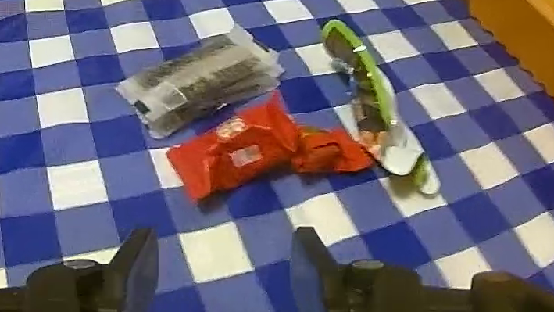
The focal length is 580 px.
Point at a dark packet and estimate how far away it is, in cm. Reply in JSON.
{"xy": [199, 84], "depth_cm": 32.1}
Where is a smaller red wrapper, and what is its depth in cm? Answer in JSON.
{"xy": [333, 153], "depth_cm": 29.5}
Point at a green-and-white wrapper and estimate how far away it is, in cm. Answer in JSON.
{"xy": [371, 102], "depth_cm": 30.9}
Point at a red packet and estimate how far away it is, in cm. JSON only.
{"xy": [237, 153], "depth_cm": 28.5}
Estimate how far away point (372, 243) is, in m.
0.273
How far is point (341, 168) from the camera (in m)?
0.300
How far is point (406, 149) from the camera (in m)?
0.287
